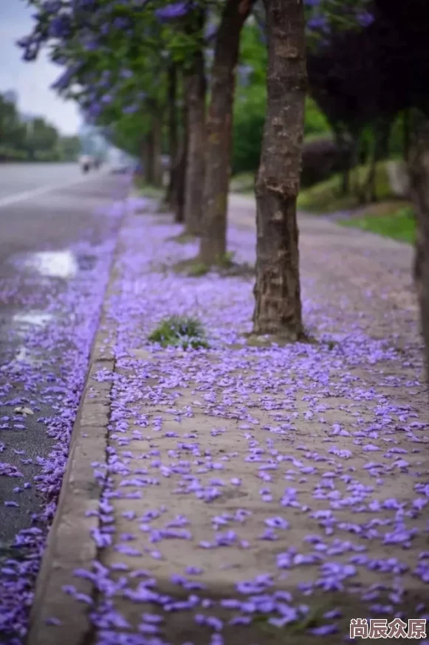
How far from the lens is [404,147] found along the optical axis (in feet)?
85.2

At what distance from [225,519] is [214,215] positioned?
9099 millimetres

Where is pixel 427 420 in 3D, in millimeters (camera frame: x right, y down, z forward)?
(1334, 612, 5641)

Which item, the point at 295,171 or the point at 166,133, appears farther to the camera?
the point at 166,133

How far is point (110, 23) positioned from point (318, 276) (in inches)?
184

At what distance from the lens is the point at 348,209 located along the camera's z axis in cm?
2911

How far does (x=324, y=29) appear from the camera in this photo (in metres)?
14.0

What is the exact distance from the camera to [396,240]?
67.9ft

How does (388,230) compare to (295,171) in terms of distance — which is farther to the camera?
(388,230)

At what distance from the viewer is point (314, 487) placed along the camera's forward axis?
4.37m

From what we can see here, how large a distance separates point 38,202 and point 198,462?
2657cm

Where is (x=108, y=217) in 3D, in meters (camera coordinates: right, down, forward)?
(-3.11, -3.10, 26.59)

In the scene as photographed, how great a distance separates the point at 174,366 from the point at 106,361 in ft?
1.73

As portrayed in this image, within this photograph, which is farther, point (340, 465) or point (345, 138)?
point (345, 138)

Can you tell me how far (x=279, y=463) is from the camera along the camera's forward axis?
471 cm

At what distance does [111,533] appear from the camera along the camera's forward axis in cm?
377

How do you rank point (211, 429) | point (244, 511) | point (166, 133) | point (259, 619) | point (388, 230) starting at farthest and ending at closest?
point (166, 133) > point (388, 230) > point (211, 429) > point (244, 511) > point (259, 619)

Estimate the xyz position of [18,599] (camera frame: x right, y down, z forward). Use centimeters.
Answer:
(-76, 107, 349)

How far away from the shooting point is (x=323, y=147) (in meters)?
34.4

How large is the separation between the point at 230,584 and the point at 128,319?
575cm

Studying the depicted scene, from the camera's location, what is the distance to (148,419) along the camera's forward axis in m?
5.45

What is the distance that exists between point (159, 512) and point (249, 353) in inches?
140

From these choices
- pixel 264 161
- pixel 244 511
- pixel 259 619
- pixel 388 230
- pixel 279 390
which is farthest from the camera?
pixel 388 230
